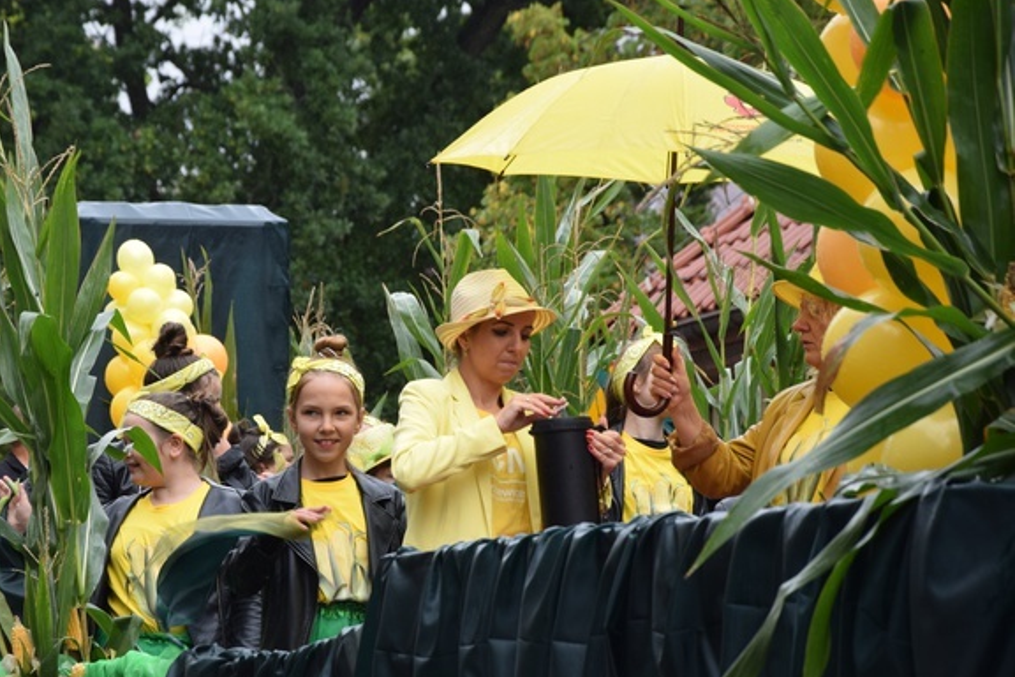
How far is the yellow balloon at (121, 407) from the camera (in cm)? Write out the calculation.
Edges: (132, 386), (113, 425)
True size ≈ 18.5 cm
Apparent size = sqrt((132 - 113)^2 + (425 - 386)^2) = 43 px
Focal length ≈ 3470 px
Distance from the camera = focal length * true size / apparent size = 3470 * 18.5 / 43 = 1492.9 cm
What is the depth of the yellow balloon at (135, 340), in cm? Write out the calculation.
Edges: (111, 330), (150, 346)
True size ≈ 18.8 cm
Apparent size = sqrt((150 - 111)^2 + (346 - 330)^2) = 42 px
Distance from the camera = focal length * true size / apparent size = 3470 * 18.8 / 42 = 1553.2 cm
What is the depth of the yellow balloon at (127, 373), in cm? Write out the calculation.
Edges: (103, 373), (145, 373)
True size ≈ 18.7 cm
Apparent size = 145 - 103 = 42 px
Distance from the camera = focal length * true size / apparent size = 3470 * 18.7 / 42 = 1545.0 cm
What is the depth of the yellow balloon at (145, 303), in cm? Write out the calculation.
Edges: (122, 307), (163, 307)
True size ≈ 18.5 cm
Apparent size = 163 - 122 = 41 px
Distance from the camera = focal length * true size / apparent size = 3470 * 18.5 / 41 = 1565.7 cm
